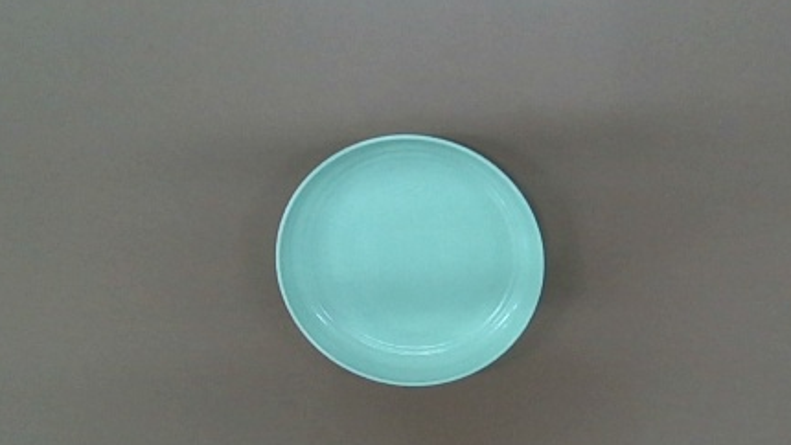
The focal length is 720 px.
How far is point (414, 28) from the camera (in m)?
0.490
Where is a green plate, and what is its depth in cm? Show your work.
Pixel: (411, 252)
Opposite edges: (317, 168), (502, 352)
Size in the image = sqrt((502 - 317)**2 + (352 - 168)**2) = 261 px
Real size ~ 19.6 cm
Distance from the camera = focal length * real size / size in the image = 720 * 19.6 / 261 = 54.1 cm
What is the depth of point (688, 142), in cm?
51.7
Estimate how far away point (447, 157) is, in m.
0.512
